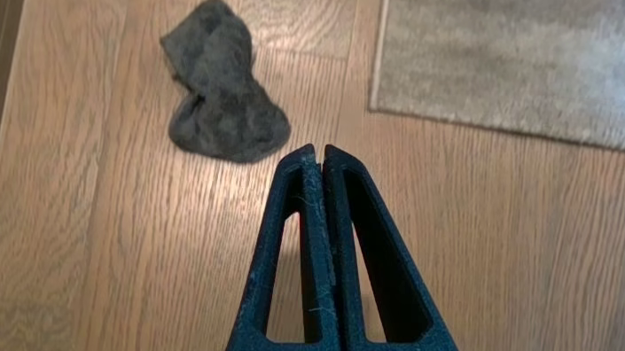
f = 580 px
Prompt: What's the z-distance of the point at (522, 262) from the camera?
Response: 65.4 centimetres

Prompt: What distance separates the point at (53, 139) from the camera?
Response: 62.7 centimetres

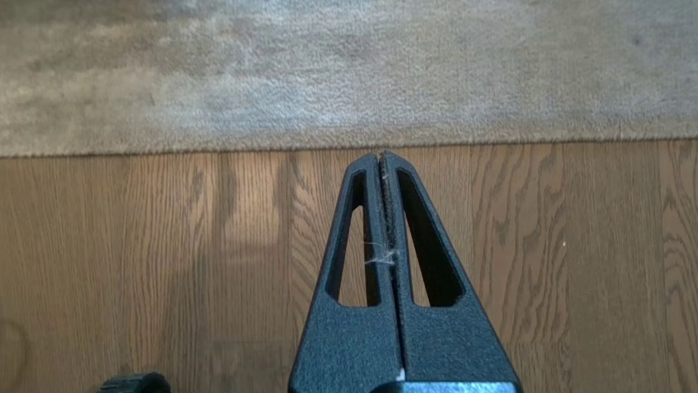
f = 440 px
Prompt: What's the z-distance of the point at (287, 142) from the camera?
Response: 61.8 centimetres

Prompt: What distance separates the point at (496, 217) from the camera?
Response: 60.5 centimetres

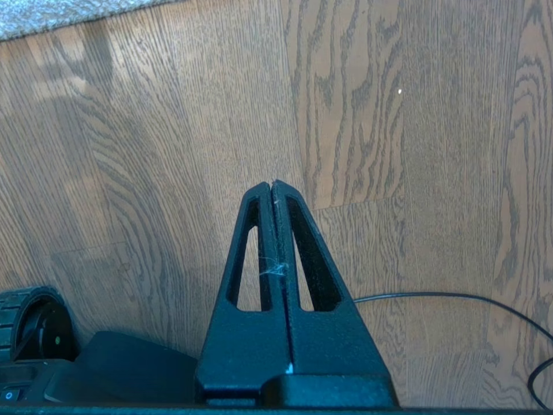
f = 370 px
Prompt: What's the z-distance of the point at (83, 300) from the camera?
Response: 52.7 centimetres

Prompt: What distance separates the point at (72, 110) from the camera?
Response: 41.8 centimetres

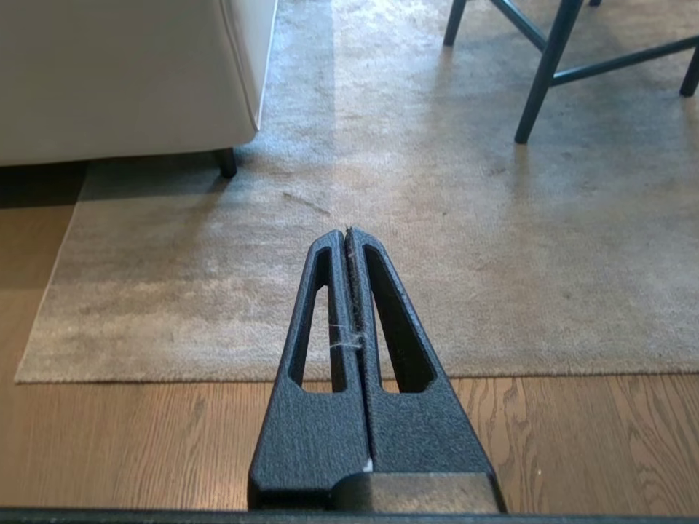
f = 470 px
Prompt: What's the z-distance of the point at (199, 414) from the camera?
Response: 73.6 centimetres

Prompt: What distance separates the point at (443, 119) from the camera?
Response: 105.9 centimetres

